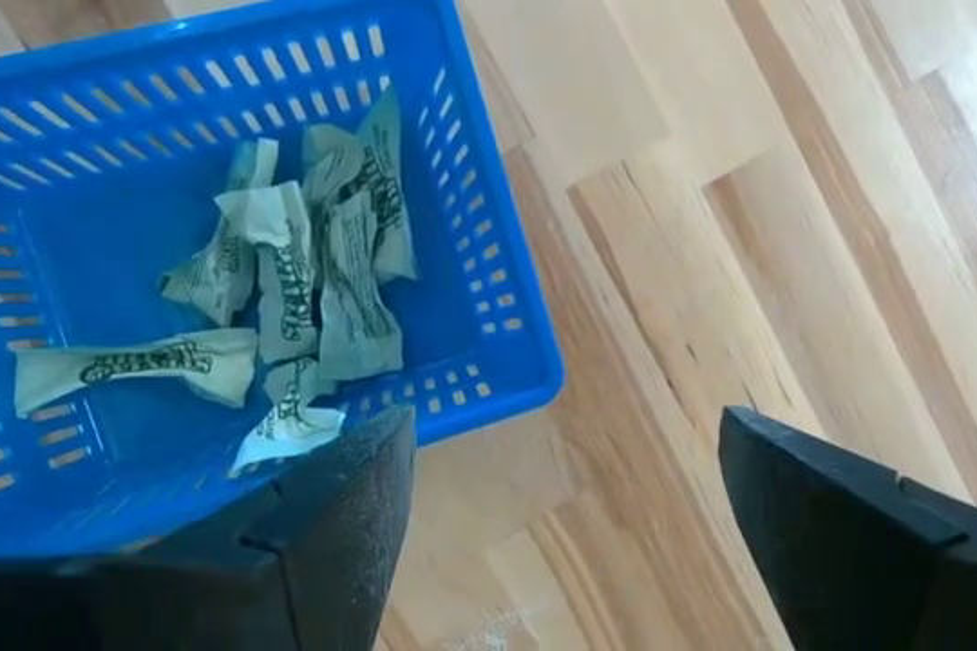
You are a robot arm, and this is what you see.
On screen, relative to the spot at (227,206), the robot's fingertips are lower.
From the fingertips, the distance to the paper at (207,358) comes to 0.126 meters.
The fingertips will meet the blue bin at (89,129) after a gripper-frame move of 0.126 meters to the left, 0.051 meters up and 0.069 meters forward.
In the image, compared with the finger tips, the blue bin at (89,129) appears higher.
